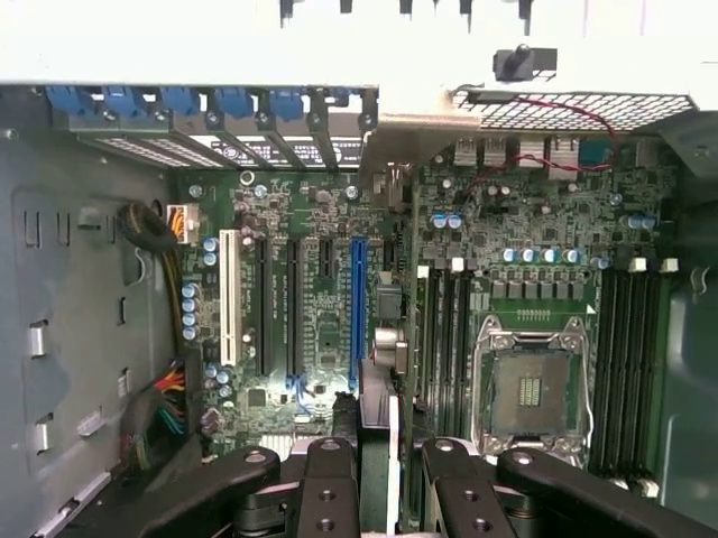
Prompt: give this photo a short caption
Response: robot gripper inside an open computer case

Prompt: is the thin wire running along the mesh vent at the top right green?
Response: no, it's red

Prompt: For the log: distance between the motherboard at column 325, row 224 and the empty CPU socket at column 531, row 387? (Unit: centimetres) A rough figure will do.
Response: Going straight from the motherboard at column 325, row 224 to the empty CPU socket at column 531, row 387 covers 17 centimetres.

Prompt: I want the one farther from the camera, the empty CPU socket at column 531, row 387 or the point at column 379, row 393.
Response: Of the pair the empty CPU socket at column 531, row 387 and the point at column 379, row 393, the one farther out is the empty CPU socket.

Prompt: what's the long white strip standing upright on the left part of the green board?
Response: an expansion slot

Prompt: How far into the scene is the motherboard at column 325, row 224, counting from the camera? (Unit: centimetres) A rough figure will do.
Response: From the viewpoint of this photo, the motherboard at column 325, row 224 is 28 centimetres away.

